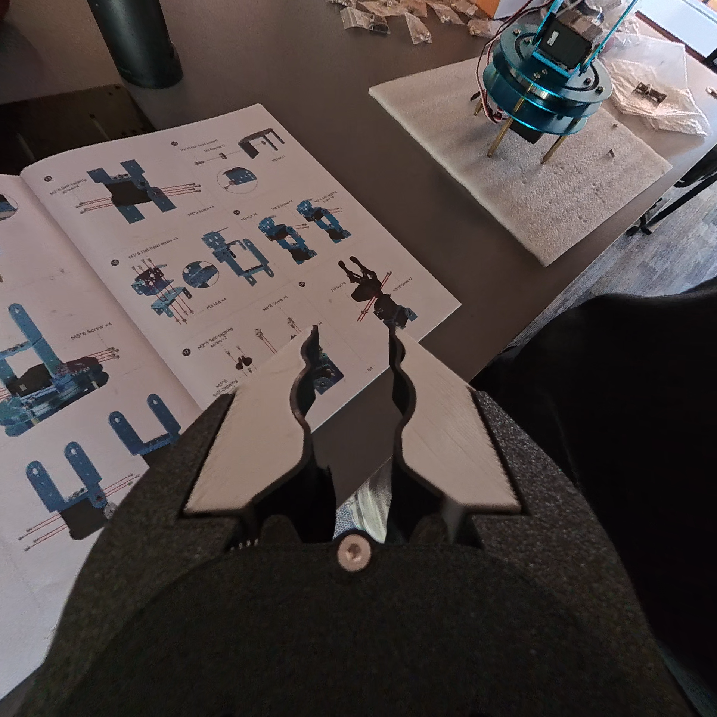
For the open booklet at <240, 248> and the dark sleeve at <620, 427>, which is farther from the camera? open booklet
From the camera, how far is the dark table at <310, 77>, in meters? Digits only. 0.333
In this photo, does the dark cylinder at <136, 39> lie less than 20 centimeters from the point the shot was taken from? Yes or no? No.
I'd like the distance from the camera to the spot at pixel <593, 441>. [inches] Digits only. 7.9
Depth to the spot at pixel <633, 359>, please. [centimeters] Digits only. 20.9
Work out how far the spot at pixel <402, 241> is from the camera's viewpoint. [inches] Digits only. 10.8
